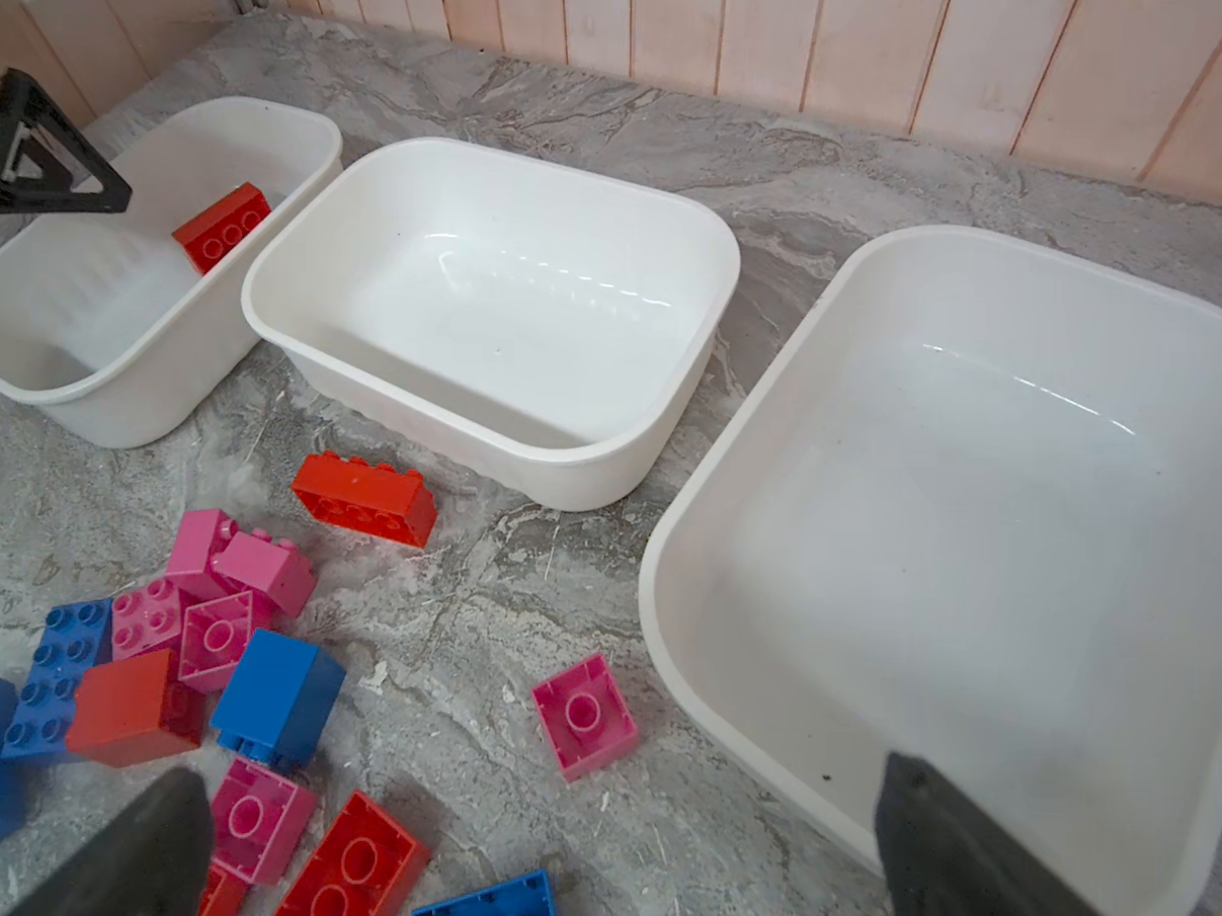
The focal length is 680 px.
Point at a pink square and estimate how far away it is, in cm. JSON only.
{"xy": [583, 712], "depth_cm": 26.4}
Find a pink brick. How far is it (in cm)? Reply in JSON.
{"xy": [259, 564], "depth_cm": 30.8}
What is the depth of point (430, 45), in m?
0.63
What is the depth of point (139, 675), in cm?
28.8
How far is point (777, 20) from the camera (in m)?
0.48
